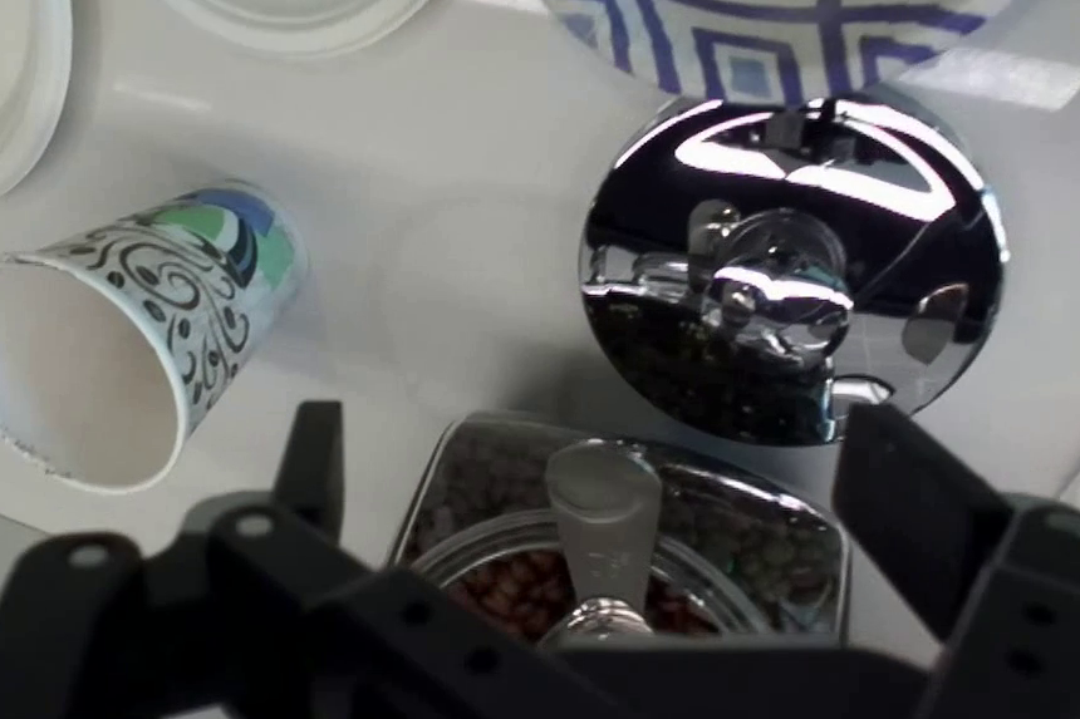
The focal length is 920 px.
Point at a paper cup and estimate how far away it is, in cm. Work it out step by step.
Pixel: (81, 370)
Opposite edges: (15, 447), (200, 191)
Apparent size = √((200 - 15)² + (447 - 191)²) = 316 px
Actual size ≈ 11.2 cm
Depth = focal length × actual size / apparent size = 920 × 11.2 / 316 = 32.6 cm
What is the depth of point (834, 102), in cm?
26.7
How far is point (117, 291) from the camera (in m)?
0.271
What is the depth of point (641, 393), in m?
0.331
